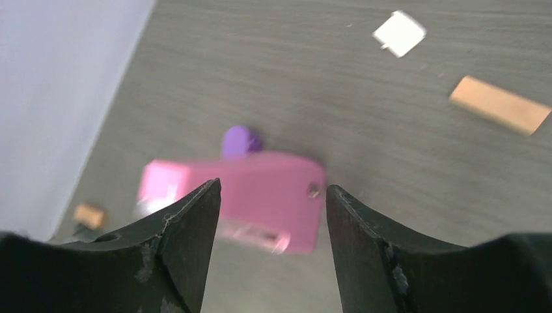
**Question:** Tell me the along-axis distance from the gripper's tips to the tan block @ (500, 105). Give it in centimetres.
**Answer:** The tan block @ (500, 105) is 12.2 cm ahead.

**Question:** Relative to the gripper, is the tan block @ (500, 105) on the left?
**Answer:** No

